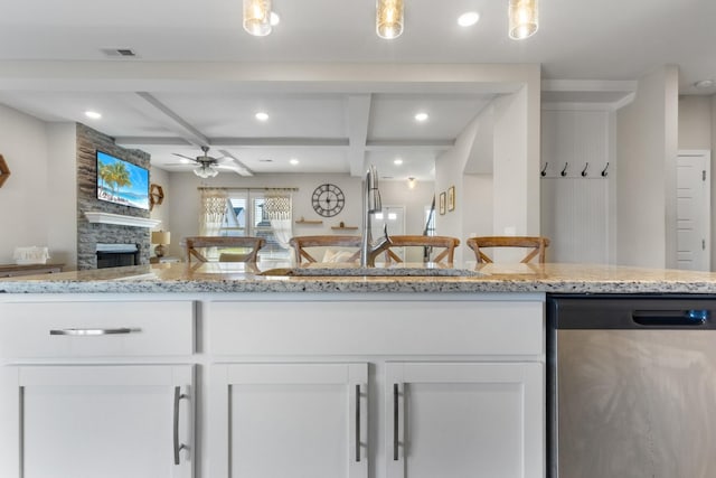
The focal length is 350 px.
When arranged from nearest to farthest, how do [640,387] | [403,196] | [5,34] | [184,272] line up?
[640,387]
[184,272]
[5,34]
[403,196]

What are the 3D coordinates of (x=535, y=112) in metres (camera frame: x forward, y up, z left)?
(3.06, 1.10, -1.55)

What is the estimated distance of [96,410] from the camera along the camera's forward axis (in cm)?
86

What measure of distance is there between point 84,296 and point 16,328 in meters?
0.18

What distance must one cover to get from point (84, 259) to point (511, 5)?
554 centimetres

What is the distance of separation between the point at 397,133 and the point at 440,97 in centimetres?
133

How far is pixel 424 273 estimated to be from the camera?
4.36ft

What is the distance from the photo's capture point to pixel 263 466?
0.86 meters

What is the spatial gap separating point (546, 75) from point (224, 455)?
3.87 m

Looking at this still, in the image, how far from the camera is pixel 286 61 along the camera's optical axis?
3029 millimetres

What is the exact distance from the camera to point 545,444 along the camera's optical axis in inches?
34.1

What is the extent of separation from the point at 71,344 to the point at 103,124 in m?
5.00

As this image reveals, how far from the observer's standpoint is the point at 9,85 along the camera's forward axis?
3.03 meters

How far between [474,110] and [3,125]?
17.7ft

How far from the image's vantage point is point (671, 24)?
8.43 feet

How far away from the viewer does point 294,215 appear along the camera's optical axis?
7.82m

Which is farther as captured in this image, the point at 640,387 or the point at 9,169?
the point at 9,169

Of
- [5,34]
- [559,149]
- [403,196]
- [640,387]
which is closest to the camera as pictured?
[640,387]

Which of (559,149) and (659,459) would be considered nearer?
(659,459)

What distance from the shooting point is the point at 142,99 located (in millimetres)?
3625

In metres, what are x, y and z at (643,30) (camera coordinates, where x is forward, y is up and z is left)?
(2.65, 1.57, -2.16)

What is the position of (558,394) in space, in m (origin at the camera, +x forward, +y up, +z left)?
(0.86, -0.38, -0.49)

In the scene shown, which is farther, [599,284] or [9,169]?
[9,169]
